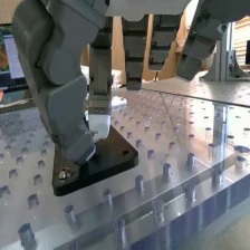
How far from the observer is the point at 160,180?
0.359ft

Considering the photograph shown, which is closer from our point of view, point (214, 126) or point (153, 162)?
point (153, 162)

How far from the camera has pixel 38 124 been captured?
0.290 meters

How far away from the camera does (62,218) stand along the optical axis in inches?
3.64

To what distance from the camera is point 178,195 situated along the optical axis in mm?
96

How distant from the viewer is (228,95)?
28.4cm

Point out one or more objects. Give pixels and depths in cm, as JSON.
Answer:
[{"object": "black bar", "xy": [118, 157], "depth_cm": 12.7}, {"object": "silver screw", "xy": [66, 173], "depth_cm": 11.6}]

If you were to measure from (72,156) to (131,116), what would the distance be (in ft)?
0.486

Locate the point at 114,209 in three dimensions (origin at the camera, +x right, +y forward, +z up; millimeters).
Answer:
(-7, 93, -39)

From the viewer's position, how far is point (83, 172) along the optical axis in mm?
116

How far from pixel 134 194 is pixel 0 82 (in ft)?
4.004

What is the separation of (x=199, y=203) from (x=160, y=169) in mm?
37

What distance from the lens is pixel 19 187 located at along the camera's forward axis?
0.125 m

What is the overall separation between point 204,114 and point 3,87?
3.935 feet

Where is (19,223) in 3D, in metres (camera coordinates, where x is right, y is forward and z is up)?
(-0.066, 0.093, -0.046)

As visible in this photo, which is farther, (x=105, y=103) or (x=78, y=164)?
(x=105, y=103)

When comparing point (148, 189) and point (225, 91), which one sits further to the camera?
point (225, 91)

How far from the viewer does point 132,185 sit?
0.356 feet
